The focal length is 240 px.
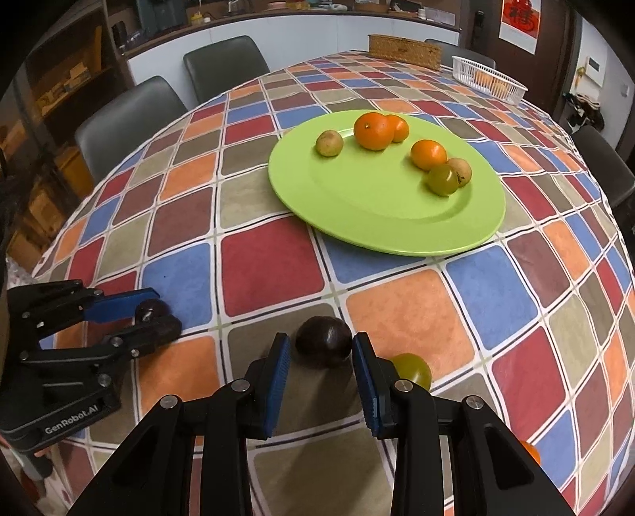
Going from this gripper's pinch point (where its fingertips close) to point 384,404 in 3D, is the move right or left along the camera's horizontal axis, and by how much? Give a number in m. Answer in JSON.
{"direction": "right", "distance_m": 0.019}

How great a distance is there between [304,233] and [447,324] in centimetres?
11.8

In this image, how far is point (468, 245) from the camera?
0.463ft

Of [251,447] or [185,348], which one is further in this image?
[185,348]

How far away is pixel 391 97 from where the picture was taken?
1.095 ft

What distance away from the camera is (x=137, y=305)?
0.444 feet

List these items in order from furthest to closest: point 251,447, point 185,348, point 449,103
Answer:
point 449,103
point 185,348
point 251,447

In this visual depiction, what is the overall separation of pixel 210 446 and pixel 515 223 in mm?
271

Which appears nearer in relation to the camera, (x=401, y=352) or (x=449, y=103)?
(x=401, y=352)

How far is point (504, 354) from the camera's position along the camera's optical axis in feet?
0.403

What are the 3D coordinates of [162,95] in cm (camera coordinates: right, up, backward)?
(-52.0, 58.5, -51.5)

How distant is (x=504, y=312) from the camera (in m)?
0.137

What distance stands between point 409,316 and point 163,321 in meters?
0.152

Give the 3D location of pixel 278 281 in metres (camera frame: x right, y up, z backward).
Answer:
(-0.028, -0.005, -0.159)

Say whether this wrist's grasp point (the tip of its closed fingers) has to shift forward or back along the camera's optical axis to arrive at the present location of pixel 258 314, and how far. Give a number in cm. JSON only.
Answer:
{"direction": "forward", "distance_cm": 1.9}

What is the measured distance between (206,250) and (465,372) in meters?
0.201

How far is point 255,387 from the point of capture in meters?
0.076

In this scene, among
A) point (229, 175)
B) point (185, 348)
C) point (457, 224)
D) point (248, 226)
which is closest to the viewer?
point (185, 348)

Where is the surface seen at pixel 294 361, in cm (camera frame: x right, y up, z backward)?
(-1.5, -5.0, -13.2)

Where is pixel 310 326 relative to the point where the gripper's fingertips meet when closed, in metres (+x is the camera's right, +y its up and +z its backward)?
(-0.006, 0.011, 0.012)

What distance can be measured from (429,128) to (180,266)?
0.298 meters

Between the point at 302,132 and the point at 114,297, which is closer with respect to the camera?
the point at 114,297

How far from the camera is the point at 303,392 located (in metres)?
0.123

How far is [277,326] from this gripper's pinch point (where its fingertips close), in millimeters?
31

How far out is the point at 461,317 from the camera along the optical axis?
5.46 inches

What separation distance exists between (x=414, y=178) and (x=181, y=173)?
0.842ft

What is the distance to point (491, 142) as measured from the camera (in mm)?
262
